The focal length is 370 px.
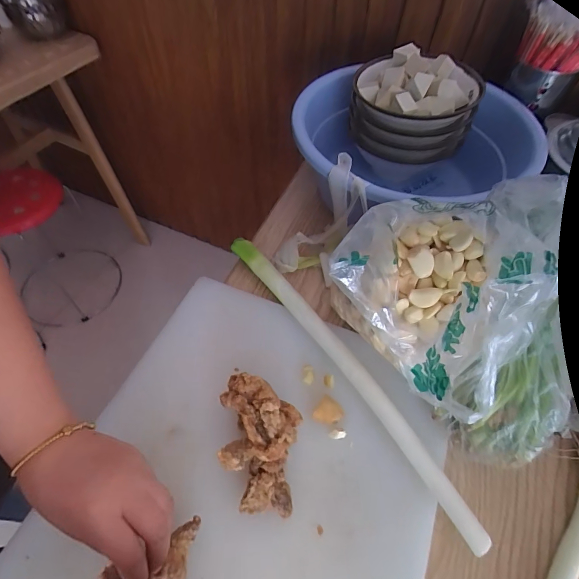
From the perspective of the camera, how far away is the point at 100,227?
1512mm

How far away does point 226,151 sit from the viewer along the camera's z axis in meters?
1.256

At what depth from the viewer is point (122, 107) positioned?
3.701ft

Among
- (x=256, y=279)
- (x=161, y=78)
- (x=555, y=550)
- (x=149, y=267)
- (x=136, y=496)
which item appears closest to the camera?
(x=136, y=496)

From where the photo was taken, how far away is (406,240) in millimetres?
371

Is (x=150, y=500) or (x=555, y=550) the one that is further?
(x=555, y=550)

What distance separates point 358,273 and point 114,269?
1389 millimetres

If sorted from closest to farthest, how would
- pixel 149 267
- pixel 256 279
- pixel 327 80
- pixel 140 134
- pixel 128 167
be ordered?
pixel 256 279 → pixel 327 80 → pixel 140 134 → pixel 128 167 → pixel 149 267

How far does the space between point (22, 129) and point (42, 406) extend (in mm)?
1326

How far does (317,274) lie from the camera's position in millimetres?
528

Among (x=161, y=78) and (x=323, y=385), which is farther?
(x=161, y=78)

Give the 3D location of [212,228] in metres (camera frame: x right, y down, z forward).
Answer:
(-0.329, -0.259, 1.576)

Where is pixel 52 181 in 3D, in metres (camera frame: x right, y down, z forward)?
(-0.759, -0.345, 1.183)

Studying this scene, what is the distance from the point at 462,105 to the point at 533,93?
6.26 inches

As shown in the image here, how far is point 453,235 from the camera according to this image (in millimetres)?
363

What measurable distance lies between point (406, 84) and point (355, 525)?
57.3 cm

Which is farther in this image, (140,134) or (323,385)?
(140,134)

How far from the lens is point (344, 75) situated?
2.084ft

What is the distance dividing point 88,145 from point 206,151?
357 millimetres

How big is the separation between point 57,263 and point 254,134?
910mm

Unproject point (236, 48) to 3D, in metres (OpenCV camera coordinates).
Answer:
(-0.126, -0.572, 0.877)

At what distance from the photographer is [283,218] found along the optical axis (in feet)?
2.010

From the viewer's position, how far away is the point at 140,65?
0.972 metres
